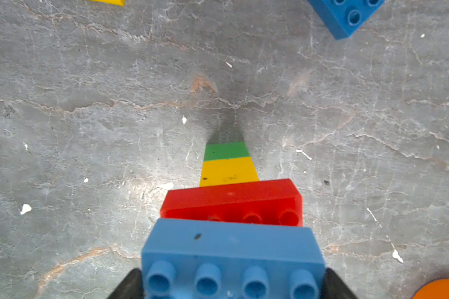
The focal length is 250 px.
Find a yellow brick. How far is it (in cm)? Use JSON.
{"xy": [229, 171], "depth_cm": 15.2}
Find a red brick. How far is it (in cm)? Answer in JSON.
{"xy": [233, 199], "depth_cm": 11.6}
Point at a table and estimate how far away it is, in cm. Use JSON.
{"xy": [29, 101], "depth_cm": 18.8}
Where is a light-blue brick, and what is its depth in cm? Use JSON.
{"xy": [233, 246], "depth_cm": 8.8}
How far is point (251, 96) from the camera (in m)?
0.196
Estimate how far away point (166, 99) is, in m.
0.193
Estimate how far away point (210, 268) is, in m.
0.083
